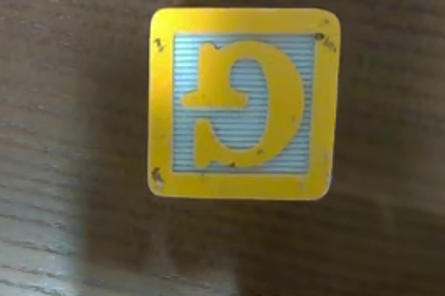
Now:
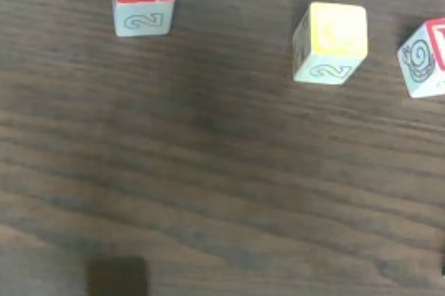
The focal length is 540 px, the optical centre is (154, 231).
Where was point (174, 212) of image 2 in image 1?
out of view
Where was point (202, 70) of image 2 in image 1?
out of view
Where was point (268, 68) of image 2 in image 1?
out of view
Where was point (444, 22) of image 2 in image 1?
out of view
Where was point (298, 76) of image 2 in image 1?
out of view
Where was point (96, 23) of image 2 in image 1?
out of view
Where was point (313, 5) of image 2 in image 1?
out of view
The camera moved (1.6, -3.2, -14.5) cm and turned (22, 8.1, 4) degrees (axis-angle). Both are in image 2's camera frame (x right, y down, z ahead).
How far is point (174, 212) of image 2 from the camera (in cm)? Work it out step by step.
Same point in image 1: out of view, so can't triangulate
Estimated depth ~ 28.0 cm
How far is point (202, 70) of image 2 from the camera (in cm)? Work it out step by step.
Same point in image 1: out of view, so can't triangulate
Estimated depth ~ 29.8 cm
